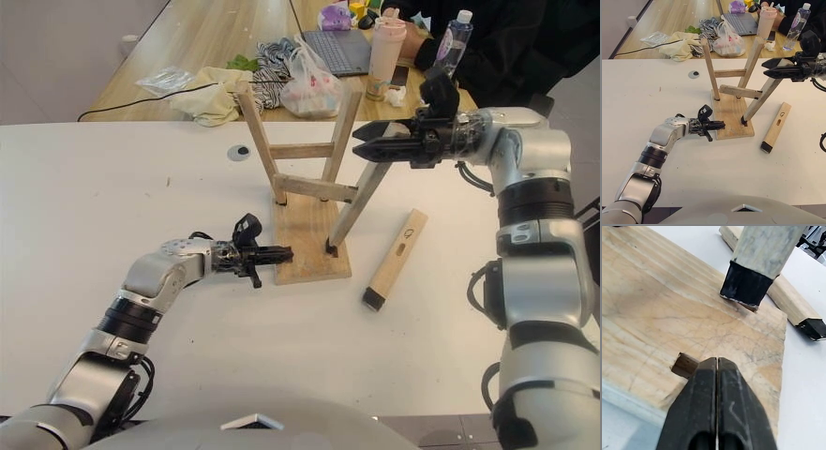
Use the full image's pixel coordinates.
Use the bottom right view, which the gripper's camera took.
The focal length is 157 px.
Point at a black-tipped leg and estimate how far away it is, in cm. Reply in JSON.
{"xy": [759, 256], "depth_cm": 13.7}
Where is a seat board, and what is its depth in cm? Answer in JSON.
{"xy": [635, 298], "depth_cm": 10.7}
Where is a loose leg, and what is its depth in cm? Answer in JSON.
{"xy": [796, 305], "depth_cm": 21.1}
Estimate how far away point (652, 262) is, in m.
0.137
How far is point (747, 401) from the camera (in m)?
0.062
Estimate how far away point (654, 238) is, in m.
0.161
